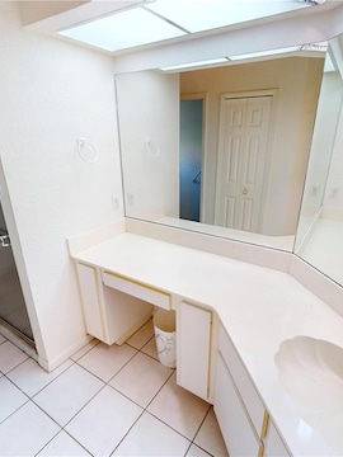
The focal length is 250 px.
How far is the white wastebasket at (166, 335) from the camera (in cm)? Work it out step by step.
Endpoints: (163, 309), (165, 366)
True span ≈ 38.7 cm
Span in pixels = sqrt((165 - 163)^2 + (366 - 309)^2) = 57 px
Depth = focal length * true span / span in pixels = 250 * 38.7 / 57 = 169.7 cm
